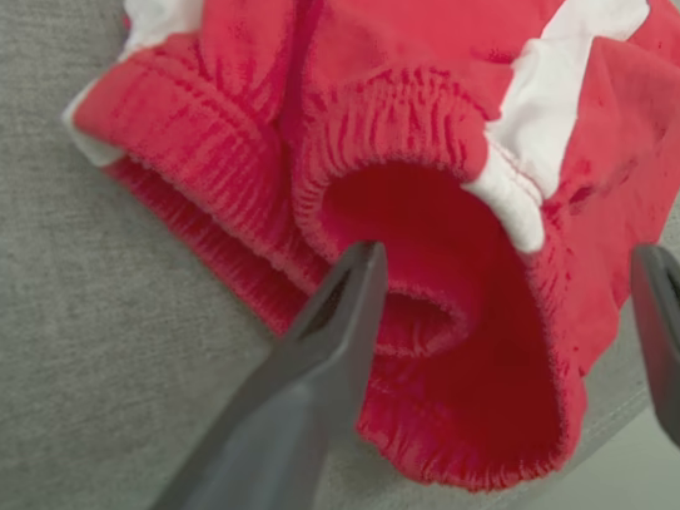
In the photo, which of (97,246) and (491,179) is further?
(97,246)

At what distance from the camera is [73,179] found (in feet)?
0.43

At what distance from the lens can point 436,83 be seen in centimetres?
11.0

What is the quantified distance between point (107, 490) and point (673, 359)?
0.10 metres

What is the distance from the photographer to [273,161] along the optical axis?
127 millimetres

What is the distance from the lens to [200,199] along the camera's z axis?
0.402 feet

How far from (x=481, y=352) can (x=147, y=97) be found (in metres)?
0.09

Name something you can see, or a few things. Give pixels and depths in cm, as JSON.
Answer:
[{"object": "elastic waistband", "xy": [388, 125], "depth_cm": 10.6}]

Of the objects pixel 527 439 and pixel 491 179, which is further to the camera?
pixel 527 439

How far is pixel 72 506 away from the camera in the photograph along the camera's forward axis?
124mm

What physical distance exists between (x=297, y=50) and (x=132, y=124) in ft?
0.12

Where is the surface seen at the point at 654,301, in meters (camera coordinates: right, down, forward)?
(0.046, 0.007, 0.084)

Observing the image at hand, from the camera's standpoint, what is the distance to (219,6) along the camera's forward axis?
12.6cm

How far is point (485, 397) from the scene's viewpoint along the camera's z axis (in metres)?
0.14

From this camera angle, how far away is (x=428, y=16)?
0.439 ft

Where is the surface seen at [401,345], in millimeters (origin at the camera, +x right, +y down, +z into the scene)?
(14, 21, 143)

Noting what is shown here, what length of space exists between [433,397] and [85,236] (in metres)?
0.08
